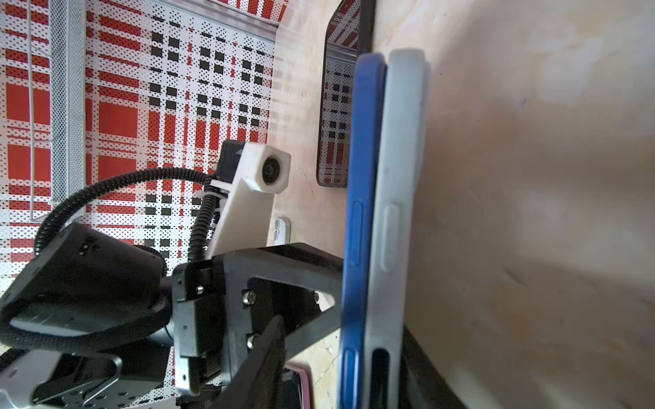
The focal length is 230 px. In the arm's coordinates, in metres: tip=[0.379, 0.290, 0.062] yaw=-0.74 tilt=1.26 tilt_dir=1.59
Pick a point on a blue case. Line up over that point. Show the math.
Blue case: pixel (353, 367)
Going straight down, the gripper lands at: (419, 319)
Gap right in the picture ≈ 0.030 m, after correcting for the viewing angle (in raw pixels, the point is left of the landing spot)
Gap up in the picture ≈ -0.003 m
Picture right, in the arm's axes = (cos(yaw), sin(yaw)) = (cos(-0.74), sin(-0.74)) = (0.738, -0.674)
Picture up, in the arm's axes = (-sin(yaw), cos(yaw)) = (0.674, 0.738)
Move = gap right · picture right + gap up · picture up = 0.030 · (0.738, -0.674) + (-0.003) · (0.674, 0.738) = (0.020, -0.022) m
Target = tip + move = (0.379, 0.290) + (0.020, -0.022) = (0.399, 0.268) m
Distance to move = √(0.020² + (-0.022)²) = 0.030 m
Already lined up (within 0.02 m)? 0.030 ≥ 0.02, so no
